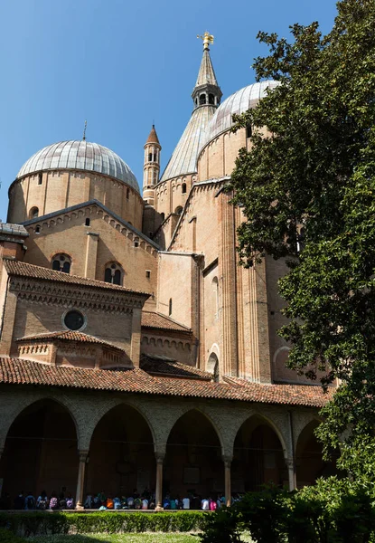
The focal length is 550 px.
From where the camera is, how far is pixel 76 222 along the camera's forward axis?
29766 mm

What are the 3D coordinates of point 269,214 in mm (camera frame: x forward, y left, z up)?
(16703, -2489, 1709)

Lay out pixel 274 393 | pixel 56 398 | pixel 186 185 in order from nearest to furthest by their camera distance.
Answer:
1. pixel 56 398
2. pixel 274 393
3. pixel 186 185

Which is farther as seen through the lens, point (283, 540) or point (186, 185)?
point (186, 185)

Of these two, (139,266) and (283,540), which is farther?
(139,266)

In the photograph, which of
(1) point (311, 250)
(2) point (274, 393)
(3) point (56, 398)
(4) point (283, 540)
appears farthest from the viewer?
(2) point (274, 393)

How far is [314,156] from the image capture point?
1468 centimetres

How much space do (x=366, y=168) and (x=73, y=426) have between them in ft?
45.1

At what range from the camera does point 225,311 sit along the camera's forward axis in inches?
958

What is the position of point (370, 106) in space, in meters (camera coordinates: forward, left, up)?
(13.76, -4.55, 4.11)

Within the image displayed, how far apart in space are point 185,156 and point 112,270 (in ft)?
59.5

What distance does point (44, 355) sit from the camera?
19.5 metres

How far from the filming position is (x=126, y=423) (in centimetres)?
2105

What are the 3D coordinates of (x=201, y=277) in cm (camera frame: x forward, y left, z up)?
(2784, -73, -30)

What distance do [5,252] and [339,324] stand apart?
16.3 m

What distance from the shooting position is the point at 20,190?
36531 mm

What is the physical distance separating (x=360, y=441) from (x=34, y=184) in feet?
94.0

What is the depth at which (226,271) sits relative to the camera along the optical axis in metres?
25.0

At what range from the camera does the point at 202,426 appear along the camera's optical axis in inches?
866

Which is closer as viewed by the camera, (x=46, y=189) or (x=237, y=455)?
(x=237, y=455)

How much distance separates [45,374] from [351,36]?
43.9 ft

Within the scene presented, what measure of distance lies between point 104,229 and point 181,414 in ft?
46.3

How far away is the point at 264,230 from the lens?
16.7 m
